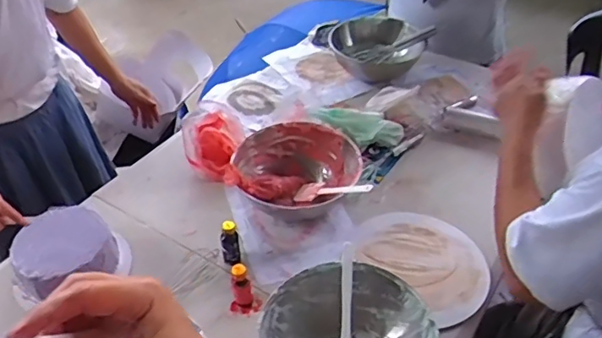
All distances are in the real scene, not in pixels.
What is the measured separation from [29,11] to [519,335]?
1.15 metres

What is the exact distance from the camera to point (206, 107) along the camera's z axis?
3.939 feet

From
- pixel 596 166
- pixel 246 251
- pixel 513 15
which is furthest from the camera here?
pixel 513 15

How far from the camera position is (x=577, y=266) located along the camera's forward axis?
0.65 metres

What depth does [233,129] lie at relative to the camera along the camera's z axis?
3.862 feet

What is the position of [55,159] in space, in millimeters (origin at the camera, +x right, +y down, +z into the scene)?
(-618, -24, 1348)

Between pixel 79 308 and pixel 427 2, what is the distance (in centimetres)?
148.8

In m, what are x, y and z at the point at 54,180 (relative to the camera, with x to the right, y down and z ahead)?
(-0.621, 0.029, 1.350)

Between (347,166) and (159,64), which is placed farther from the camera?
(159,64)

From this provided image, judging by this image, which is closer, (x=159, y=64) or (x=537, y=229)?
(x=537, y=229)

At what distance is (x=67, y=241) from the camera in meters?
0.90

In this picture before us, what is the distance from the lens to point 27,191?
4.289 feet

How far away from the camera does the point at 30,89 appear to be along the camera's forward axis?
122.8 cm

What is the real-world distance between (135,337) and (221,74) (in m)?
1.80

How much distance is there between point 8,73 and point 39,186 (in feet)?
1.00

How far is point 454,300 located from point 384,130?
40.4 cm

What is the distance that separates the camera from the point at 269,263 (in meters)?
0.97

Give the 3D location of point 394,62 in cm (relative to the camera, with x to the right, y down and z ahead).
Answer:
(25.5, -29.2, 146.1)

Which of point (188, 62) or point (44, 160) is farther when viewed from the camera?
point (188, 62)

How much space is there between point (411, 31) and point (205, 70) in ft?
2.44

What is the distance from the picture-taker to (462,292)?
36.73 inches

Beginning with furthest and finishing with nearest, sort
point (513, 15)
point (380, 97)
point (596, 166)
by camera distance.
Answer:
point (513, 15) > point (380, 97) > point (596, 166)

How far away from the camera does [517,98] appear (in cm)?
84.0
